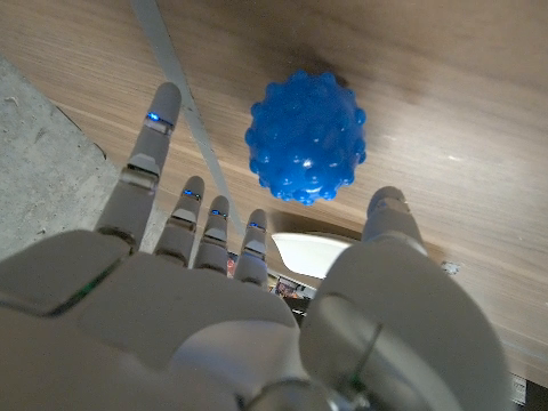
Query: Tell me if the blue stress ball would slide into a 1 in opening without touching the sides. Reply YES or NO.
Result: NO
